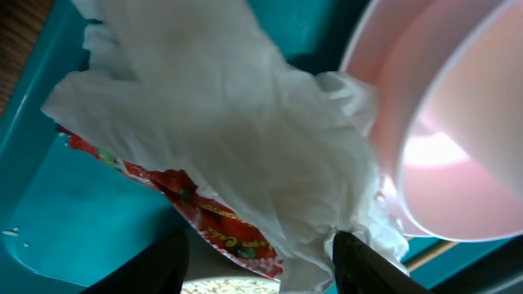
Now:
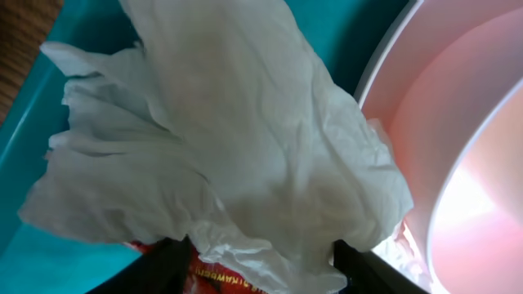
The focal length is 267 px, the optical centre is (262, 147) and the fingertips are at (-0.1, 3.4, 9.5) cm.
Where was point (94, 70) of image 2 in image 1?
[107, 20]
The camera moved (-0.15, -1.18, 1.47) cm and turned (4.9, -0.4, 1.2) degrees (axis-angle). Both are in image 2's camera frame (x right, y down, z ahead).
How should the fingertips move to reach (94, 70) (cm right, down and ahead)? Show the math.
Same point in image 1: (107, 20)
Lens distortion: small
Without the rotation = (107, 20) rotated by (-4.9, 0.4, -1.2) degrees = (113, 50)
Disparity in y = 50 - 70 = -20 px
Pixels from centre = 50 - 147 = -97 px
Depth = (focal length · move down - pixels from centre · move ahead) / disparity = (267 · (-1.18) - (-97) · 1.47) / (-20) = (-315.06 - (-142.59)) / (-20) = -172.47 / (-20) = 8.6 cm
Right of the camera = (x - centre x) · depth / focal length = (94 - 262) · 8.6 / 267 = -5.4 cm
Down from the camera = (y - centre y) · depth / focal length = (70 - 147) · 8.6 / 267 = -2.5 cm
From the fingertips = (right, down, depth) - fingertips = (-5.4, -2.5, 8.6) - (-0.1, 3.4, 9.5) = (-5.3, -5.9, -0.9) cm
Would the fingertips close on that exact spot? no
